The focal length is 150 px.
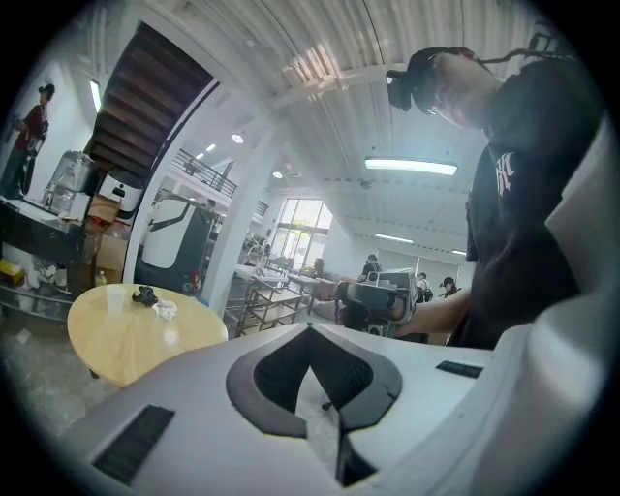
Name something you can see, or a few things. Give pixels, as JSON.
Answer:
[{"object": "white cup", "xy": [114, 298]}]

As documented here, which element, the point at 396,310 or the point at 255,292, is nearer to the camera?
the point at 396,310

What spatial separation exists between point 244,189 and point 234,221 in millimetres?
388

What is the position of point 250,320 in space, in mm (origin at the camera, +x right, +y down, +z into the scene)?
(-757, 848, 1618)

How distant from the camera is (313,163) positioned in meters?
2.43

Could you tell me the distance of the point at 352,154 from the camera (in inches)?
80.23

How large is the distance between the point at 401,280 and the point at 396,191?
9.589 feet

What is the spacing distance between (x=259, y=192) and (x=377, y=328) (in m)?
1.80

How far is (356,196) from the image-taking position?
3.23 m

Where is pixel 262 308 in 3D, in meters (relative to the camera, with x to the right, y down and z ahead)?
(-0.573, 0.658, 1.561)

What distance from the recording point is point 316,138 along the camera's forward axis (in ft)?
6.24

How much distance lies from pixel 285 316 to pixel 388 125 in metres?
2.61

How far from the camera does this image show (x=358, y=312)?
236mm

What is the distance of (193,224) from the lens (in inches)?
54.88

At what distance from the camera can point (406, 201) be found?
272.8cm

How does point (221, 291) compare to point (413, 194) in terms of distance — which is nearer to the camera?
point (221, 291)

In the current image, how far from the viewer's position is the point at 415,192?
2.32 m

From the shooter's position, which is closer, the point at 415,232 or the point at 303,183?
the point at 415,232
